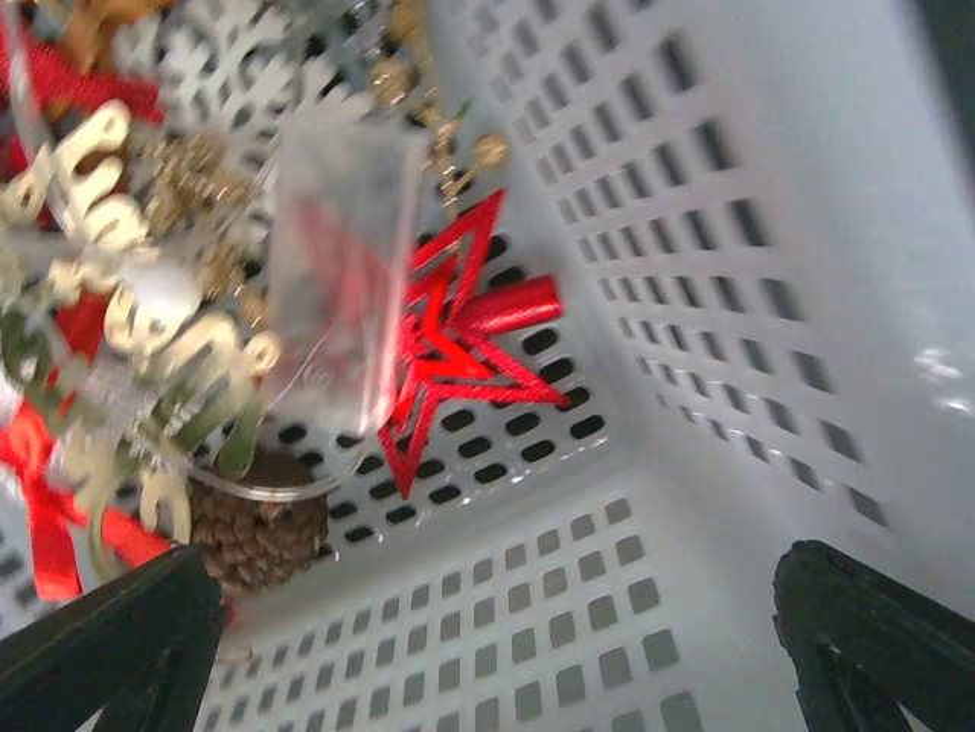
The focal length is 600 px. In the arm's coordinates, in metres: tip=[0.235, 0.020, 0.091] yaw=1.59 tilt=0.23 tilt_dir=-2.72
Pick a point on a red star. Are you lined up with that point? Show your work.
Red star: at (451, 362)
Going straight down, the gripper lands at: (522, 411)
Offset right in the picture ≈ -0.020 m
Offset up in the picture ≈ 0.016 m
Picture right, in the arm's axes = (cos(yaw), sin(yaw)) = (cos(1.59), sin(1.59)) = (-0.019, 1.000)
Picture up, in the arm's axes = (-sin(yaw), cos(yaw)) = (-1.000, -0.019)
Move = offset right · picture right + offset up · picture up = -0.020 · (-0.019, 1.000) + 0.016 · (-1.000, -0.019) = (-0.016, -0.020) m
Goal = tip + move = (0.235, 0.020) + (-0.016, -0.020) = (0.219, 0.000) m
Length of the move = √((-0.016)² + (-0.020)²) = 0.026 m
Lined up (within 0.02 m)? 0.026 ≥ 0.02, so no
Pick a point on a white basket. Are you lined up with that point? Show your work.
White basket: at (689, 479)
Going straight down, the gripper lands at: (522, 411)
Offset right in the picture ≈ 0.048 m
Offset up in the picture ≈ -0.019 m
Picture right, in the arm's axes = (cos(yaw), sin(yaw)) = (cos(1.59), sin(1.59)) = (-0.019, 1.000)
Picture up, in the arm's axes = (-sin(yaw), cos(yaw)) = (-1.000, -0.019)
Move = offset right · picture right + offset up · picture up = 0.048 · (-0.019, 1.000) + (-0.019) · (-1.000, -0.019) = (0.018, 0.048) m
Goal = tip + move = (0.235, 0.020) + (0.018, 0.048) = (0.253, 0.068) m
Length of the move = √(0.018² + 0.048²) = 0.051 m
Lined up (within 0.02 m)? 0.051 ≥ 0.02, so no
